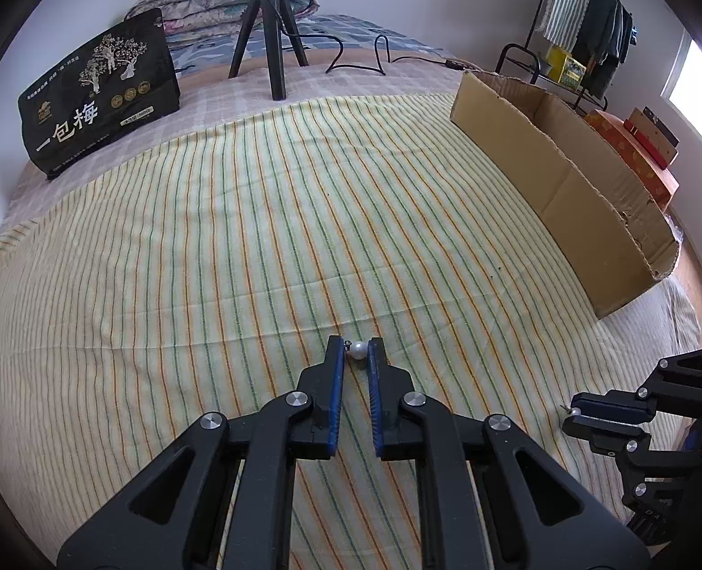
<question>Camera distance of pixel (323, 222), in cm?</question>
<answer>16.0</answer>
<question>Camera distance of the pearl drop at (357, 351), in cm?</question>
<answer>12.3</answer>
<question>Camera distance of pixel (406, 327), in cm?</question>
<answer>13.4</answer>
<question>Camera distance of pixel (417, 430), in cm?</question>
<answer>7.0</answer>
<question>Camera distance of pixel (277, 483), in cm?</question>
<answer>4.8</answer>
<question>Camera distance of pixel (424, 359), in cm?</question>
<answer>12.7</answer>
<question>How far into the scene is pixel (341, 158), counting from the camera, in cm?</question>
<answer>19.3</answer>
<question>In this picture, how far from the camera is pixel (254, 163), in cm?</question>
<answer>18.3</answer>
